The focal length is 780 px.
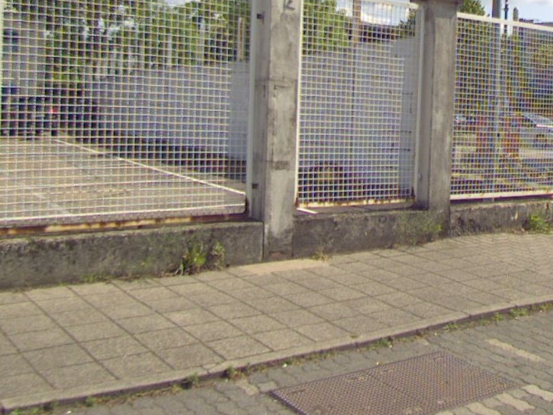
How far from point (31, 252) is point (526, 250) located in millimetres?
4432

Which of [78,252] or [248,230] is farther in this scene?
[248,230]

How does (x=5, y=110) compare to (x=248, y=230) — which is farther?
(x=248, y=230)

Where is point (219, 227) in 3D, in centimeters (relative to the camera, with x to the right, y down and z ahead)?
(-44, 14, 641)

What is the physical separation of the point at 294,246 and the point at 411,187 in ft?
5.10

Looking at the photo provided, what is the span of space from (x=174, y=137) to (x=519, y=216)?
164 inches

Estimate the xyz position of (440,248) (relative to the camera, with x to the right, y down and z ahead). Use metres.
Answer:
(1.58, 0.38, 7.36)

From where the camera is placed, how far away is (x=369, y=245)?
7.25m

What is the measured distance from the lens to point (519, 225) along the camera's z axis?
8.39 m

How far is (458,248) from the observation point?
24.1 ft

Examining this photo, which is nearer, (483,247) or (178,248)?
(178,248)

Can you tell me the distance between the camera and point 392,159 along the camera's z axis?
743 cm

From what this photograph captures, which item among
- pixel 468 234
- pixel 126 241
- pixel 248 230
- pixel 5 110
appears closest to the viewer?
pixel 5 110

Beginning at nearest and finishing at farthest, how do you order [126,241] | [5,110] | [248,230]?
[5,110], [126,241], [248,230]

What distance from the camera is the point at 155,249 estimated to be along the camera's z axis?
610 centimetres

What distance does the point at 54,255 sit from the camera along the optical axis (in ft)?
18.7

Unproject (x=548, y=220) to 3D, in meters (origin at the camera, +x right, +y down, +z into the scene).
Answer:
(3.12, 0.16, 8.63)

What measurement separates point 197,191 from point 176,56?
1.04 metres

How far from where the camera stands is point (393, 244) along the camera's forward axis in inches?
291

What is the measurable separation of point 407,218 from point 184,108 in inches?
94.9

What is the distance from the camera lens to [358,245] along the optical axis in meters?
7.20

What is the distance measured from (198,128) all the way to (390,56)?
2135 mm

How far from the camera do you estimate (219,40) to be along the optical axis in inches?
250
